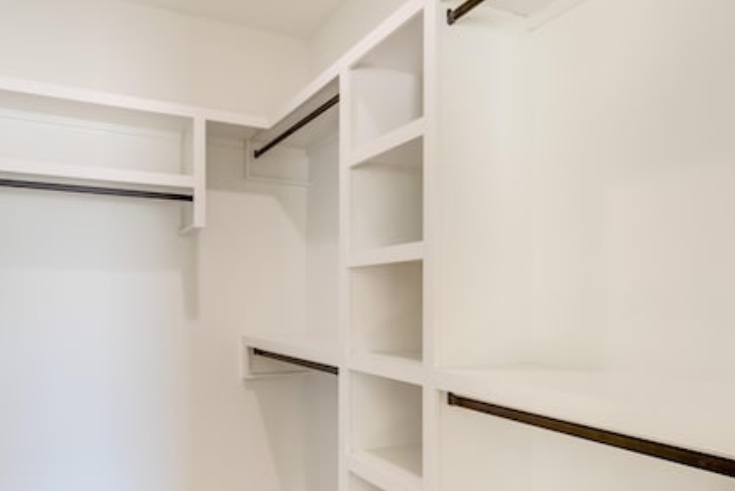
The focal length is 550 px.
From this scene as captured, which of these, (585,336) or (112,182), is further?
(112,182)

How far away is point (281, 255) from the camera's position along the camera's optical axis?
2.94 m

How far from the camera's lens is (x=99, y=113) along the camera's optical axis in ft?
7.82

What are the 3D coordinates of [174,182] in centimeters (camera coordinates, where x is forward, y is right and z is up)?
(237, -85, 27)

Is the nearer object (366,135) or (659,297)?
(659,297)

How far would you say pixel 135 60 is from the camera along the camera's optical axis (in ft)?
8.67

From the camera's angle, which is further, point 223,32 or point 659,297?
point 223,32

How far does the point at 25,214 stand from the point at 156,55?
992 millimetres

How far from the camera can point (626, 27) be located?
148 cm

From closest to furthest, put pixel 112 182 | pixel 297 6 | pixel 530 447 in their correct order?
pixel 530 447
pixel 112 182
pixel 297 6

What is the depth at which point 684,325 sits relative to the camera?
1.30m

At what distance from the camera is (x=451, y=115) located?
1.52 m

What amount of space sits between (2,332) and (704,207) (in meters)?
2.58

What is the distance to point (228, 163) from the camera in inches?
111

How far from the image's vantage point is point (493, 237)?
1.59 m

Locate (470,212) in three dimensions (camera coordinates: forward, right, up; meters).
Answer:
(1.54, 0.28, 0.08)

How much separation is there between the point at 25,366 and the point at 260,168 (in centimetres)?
147

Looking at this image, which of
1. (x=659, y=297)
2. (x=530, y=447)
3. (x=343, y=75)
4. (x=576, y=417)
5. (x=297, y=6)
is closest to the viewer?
(x=576, y=417)

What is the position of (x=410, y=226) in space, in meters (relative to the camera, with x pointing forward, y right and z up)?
(1.95, 0.14, 0.06)

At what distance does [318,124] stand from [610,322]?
155 cm

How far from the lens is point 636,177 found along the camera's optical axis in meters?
1.44

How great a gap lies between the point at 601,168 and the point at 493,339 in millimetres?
534

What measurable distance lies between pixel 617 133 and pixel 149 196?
1.84m
